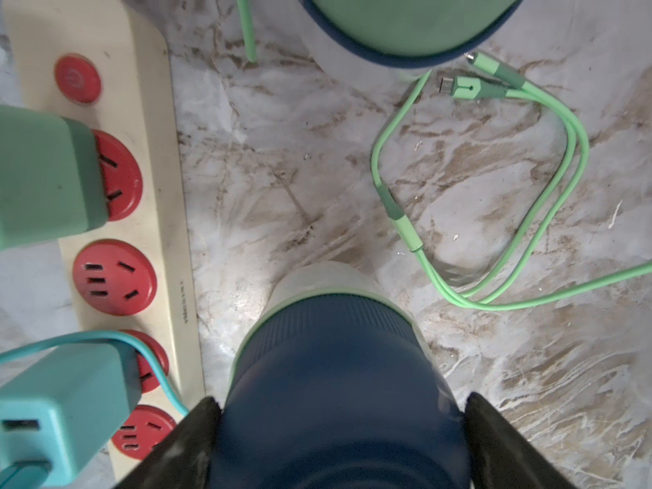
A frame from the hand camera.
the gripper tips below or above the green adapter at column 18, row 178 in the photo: below
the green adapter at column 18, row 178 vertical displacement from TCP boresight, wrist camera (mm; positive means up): +69
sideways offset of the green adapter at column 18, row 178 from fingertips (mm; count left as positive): +101
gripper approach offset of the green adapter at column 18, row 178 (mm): 24
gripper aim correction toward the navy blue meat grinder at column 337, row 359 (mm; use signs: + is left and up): +1, +29
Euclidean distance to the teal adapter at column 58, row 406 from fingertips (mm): 102
